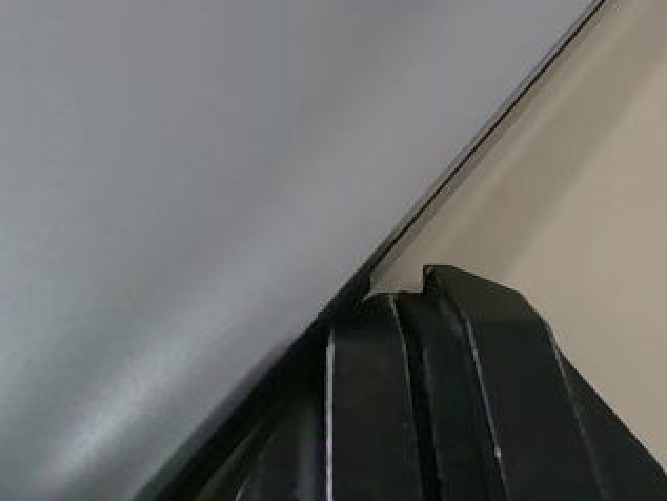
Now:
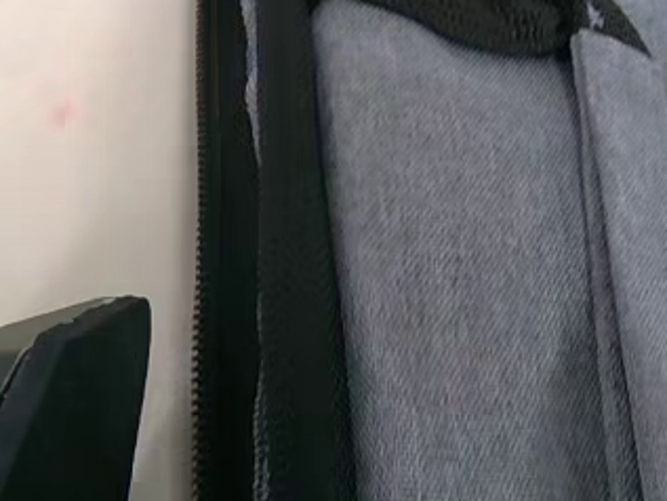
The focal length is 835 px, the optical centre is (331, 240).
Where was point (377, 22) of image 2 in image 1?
out of view
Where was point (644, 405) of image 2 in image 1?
out of view
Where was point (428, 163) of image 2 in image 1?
out of view
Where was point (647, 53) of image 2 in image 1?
out of view
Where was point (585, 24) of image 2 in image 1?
out of view
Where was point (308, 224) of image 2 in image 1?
out of view
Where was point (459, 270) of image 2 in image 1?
out of view
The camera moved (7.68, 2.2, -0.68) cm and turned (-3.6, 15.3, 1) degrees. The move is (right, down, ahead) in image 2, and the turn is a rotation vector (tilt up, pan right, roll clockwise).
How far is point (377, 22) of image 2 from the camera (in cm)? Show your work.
Match in image 1: out of view, so can't triangulate
Depth by eye ~ 12.9 cm
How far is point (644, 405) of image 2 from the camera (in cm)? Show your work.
Match in image 1: out of view, so can't triangulate
Depth by eye ~ 10.8 cm
